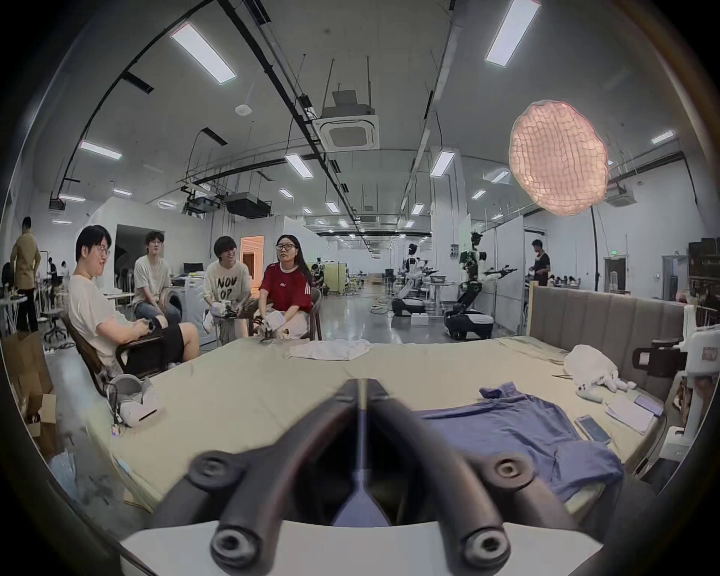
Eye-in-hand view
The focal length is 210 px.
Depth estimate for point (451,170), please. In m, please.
5.785 metres.

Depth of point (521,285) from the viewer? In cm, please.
249.6 centimetres.

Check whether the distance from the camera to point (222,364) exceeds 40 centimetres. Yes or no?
Yes.

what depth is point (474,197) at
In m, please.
6.745 metres.

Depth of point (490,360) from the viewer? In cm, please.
88.1 centimetres.

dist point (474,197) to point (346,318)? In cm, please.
652.9 centimetres.

